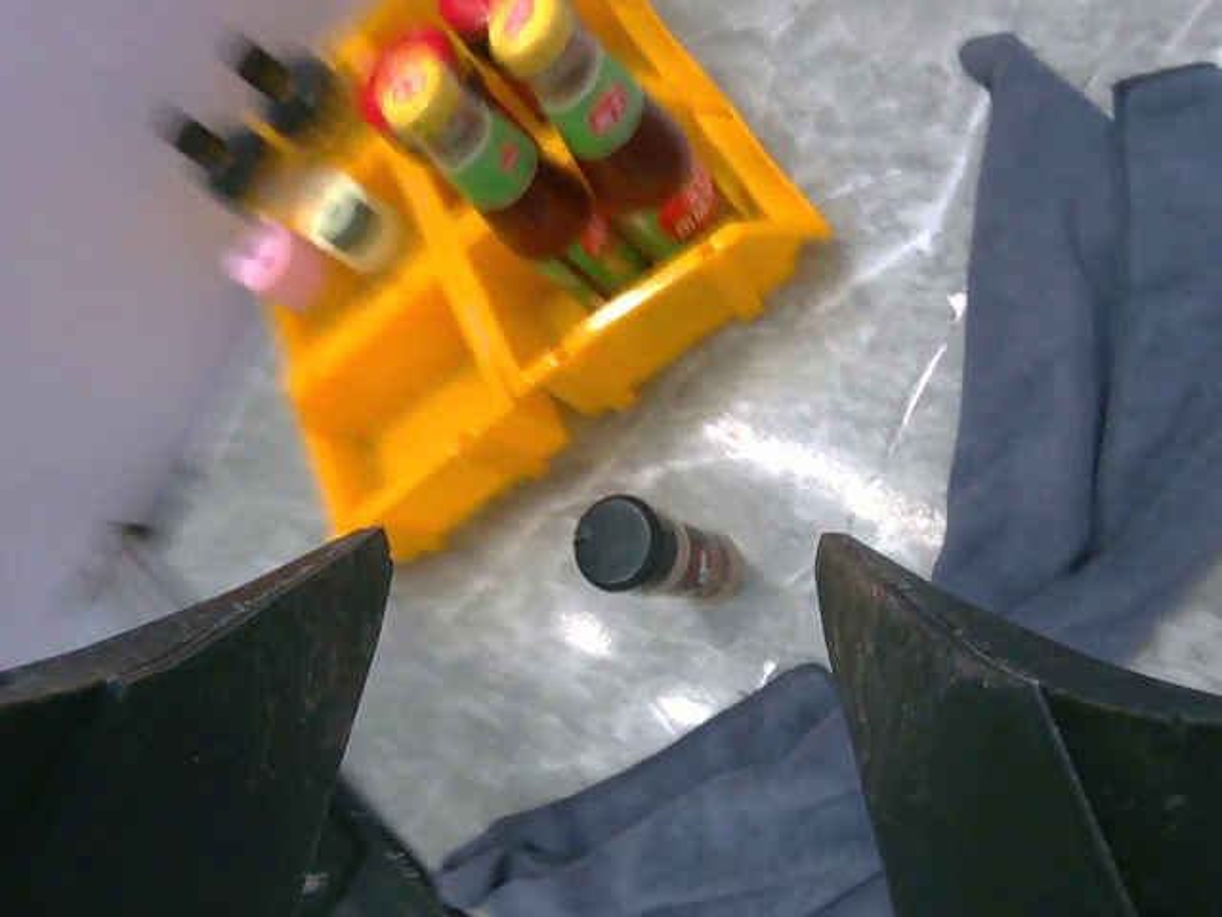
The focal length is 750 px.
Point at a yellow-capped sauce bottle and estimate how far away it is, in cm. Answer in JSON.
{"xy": [638, 161], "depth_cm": 34.3}
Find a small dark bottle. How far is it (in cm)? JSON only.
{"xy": [631, 549], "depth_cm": 30.6}
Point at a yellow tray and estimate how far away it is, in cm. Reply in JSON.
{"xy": [426, 373], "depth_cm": 51.0}
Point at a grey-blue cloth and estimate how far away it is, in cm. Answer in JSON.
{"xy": [1083, 501], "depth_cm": 31.1}
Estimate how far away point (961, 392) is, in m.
0.354
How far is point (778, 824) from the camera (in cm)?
33.5
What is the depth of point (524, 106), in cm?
44.6
